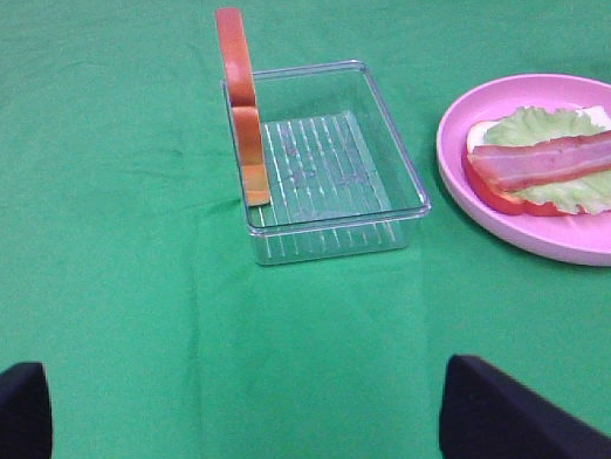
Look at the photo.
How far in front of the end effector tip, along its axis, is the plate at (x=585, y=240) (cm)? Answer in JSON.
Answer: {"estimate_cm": 30.8}
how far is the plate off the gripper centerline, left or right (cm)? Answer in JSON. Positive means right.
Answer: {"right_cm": 26.2}
